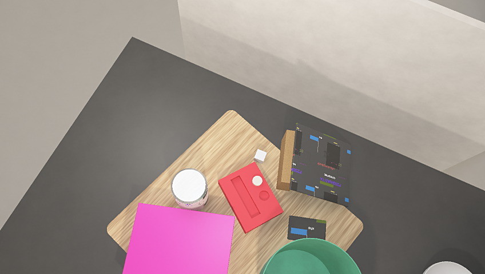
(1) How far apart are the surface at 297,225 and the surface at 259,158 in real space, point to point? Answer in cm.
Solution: 17.2 centimetres
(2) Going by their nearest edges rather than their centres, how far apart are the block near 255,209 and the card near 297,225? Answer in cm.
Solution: 1.8 centimetres
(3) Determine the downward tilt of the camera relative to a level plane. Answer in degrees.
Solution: 69 deg
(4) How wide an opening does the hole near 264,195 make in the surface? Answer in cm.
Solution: 2.3 centimetres
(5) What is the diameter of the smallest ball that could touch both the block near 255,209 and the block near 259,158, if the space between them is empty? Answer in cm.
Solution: 1.0 centimetres
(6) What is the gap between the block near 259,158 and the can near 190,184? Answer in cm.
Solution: 12.9 centimetres
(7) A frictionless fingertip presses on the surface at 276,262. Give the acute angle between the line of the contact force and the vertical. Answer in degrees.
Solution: 0 deg
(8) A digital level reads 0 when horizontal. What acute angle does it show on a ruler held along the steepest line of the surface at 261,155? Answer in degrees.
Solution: 0 deg
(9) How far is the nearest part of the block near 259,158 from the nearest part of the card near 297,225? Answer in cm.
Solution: 13.5 centimetres
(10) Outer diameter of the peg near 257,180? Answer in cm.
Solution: 2.2 centimetres
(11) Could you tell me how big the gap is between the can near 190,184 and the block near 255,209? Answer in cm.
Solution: 2.9 centimetres
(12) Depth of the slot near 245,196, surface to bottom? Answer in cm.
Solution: 1.2 centimetres
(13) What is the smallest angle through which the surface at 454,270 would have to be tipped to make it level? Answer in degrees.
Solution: 60 deg
